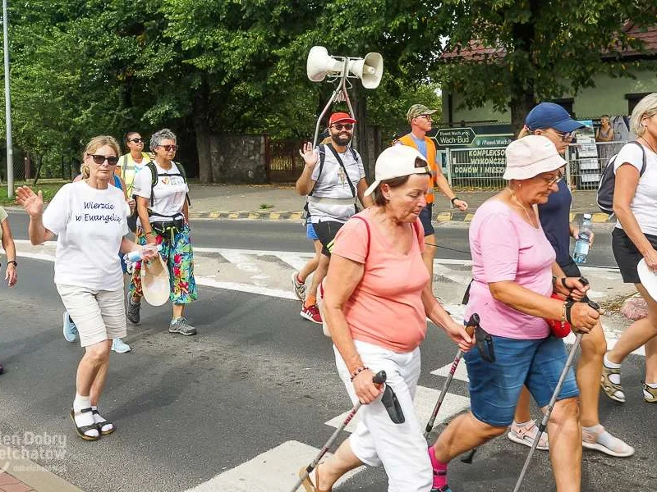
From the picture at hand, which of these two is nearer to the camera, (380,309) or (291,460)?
(380,309)

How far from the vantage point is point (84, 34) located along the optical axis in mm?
27522

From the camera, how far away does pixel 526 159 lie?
3.32 meters

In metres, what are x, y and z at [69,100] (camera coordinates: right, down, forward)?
(-9.96, -5.60, 28.70)

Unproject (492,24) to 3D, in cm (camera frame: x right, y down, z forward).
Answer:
(371, -503, 1699)

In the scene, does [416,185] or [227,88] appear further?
[227,88]

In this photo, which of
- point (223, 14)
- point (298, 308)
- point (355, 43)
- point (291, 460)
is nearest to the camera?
point (291, 460)

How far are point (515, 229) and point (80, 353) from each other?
4753mm

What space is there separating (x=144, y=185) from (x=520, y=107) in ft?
41.4

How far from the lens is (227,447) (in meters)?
4.53

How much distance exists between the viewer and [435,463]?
3.63 meters

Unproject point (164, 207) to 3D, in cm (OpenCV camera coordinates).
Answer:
(-154, -36, 700)

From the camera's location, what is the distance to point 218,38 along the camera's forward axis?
2333 centimetres

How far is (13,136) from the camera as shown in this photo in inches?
1355

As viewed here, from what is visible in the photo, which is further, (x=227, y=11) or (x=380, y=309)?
(x=227, y=11)

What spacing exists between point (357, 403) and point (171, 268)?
173 inches

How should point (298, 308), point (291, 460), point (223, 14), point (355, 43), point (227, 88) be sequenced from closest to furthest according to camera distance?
point (291, 460)
point (298, 308)
point (355, 43)
point (223, 14)
point (227, 88)

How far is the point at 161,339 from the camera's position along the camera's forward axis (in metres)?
7.10

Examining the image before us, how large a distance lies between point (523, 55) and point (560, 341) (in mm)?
13726

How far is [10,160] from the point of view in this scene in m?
25.9

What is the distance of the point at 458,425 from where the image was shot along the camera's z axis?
3.58 metres

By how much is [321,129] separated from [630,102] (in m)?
10.1

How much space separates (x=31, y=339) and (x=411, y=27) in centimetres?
1422
